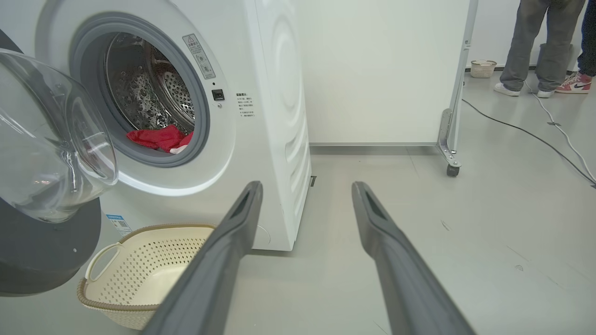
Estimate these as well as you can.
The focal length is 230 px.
Prompt: is the spot at x=504, y=251 more distant from the lens than the small basket at x=483, y=69
Response: no

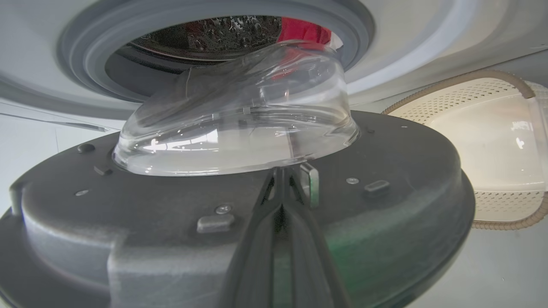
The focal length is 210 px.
Prompt: is the spot at x=72, y=26 more distant from the lens than the spot at x=410, y=39
Response: no

